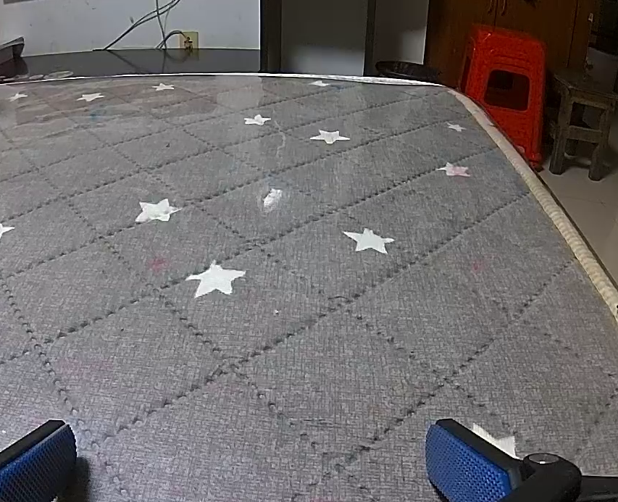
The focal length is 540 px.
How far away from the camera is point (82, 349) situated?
175 mm

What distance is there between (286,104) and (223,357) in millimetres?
278

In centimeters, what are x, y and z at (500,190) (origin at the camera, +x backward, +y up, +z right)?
(-30.5, 3.7, 11.4)

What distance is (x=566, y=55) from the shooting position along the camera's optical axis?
204.1 cm

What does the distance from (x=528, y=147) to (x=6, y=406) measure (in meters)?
2.103

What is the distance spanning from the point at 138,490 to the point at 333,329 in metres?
0.090

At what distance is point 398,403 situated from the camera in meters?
0.164

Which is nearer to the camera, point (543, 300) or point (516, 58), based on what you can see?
point (543, 300)

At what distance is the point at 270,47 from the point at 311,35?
8.66 inches

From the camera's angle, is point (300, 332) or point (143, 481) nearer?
point (143, 481)

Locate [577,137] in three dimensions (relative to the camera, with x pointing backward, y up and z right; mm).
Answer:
(-1975, 471, 1093)

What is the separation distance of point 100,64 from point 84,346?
2116 millimetres

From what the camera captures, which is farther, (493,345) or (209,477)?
(493,345)

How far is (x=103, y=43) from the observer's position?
2.172 metres

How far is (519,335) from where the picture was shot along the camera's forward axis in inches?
7.69

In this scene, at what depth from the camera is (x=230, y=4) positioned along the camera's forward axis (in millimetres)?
2072

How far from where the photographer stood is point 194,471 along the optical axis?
138 millimetres

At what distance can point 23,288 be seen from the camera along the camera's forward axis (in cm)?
20.2

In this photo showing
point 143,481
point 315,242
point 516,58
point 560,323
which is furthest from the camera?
point 516,58

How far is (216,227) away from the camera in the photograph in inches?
9.79

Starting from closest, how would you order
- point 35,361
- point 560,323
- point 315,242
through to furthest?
point 35,361, point 560,323, point 315,242

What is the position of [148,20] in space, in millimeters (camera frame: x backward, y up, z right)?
(-2115, 1009, -667)

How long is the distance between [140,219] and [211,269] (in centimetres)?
5.7
